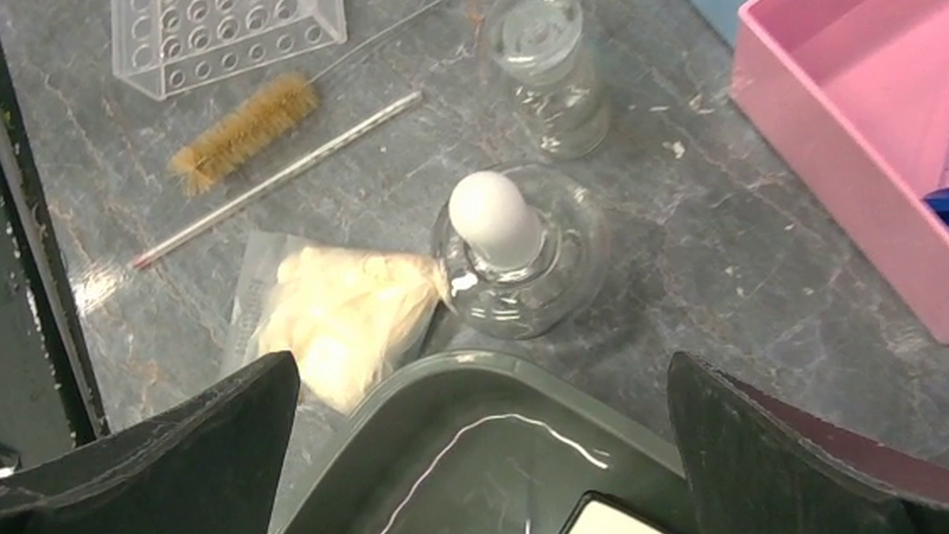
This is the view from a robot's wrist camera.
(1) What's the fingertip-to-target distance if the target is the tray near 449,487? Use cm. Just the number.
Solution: 18.5
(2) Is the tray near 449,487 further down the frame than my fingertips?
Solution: yes
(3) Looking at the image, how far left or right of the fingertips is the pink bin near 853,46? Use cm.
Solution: right by 17.0
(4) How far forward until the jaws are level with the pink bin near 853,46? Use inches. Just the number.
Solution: 7.7
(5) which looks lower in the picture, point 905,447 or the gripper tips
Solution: point 905,447
